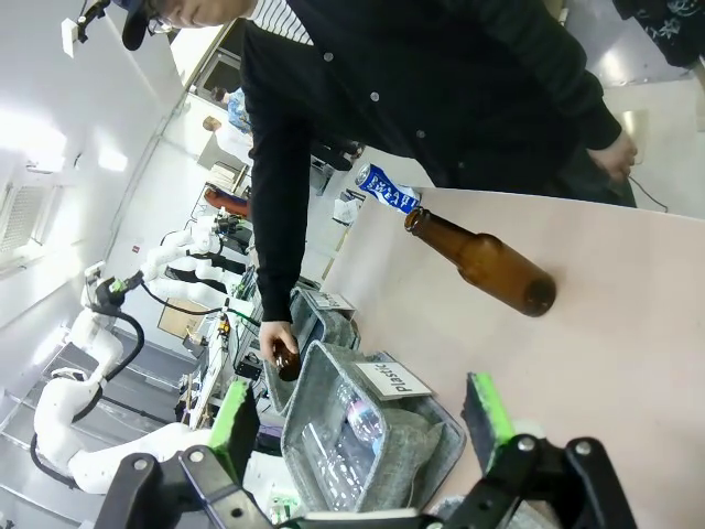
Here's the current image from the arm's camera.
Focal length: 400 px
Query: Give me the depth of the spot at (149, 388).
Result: Somewhere near 466.3 cm.
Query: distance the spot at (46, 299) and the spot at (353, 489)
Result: It's about 422.9 cm.
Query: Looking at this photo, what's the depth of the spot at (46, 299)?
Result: It's roughly 327.3 cm from the lens.
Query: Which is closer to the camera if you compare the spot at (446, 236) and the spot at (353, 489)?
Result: Should be the spot at (446, 236).
